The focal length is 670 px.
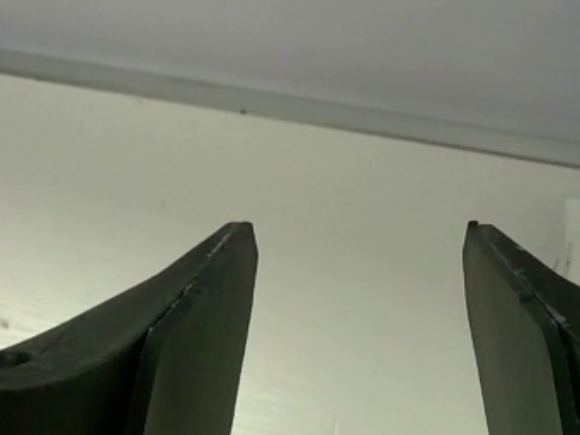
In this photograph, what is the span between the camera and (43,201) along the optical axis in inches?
20.60

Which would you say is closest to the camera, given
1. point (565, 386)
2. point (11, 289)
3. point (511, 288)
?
point (565, 386)

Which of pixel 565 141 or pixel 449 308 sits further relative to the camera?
pixel 565 141

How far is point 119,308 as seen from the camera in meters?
0.099

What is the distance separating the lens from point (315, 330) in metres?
0.456

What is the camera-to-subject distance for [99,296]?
48.3 centimetres

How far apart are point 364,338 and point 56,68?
35.9cm

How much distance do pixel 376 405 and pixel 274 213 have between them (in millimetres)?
154

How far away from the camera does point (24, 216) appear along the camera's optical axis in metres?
0.518

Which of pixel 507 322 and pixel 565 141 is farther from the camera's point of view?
pixel 565 141

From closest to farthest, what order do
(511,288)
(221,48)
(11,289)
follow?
1. (511,288)
2. (11,289)
3. (221,48)

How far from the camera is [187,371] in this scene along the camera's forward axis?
0.331 ft

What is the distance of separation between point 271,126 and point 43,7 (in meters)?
0.212

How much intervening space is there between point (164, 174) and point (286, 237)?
0.111 m

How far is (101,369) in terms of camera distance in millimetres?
73

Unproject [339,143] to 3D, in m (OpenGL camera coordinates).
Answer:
(0.039, 0.058, -0.524)

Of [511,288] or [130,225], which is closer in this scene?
[511,288]

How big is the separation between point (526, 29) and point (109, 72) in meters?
0.352

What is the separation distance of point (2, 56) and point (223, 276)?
562 mm

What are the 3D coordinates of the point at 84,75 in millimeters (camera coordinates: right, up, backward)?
(-177, 124, -588)

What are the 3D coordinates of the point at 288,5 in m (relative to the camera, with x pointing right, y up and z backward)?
(-0.001, 0.153, -0.474)

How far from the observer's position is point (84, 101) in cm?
56.6

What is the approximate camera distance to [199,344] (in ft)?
0.355
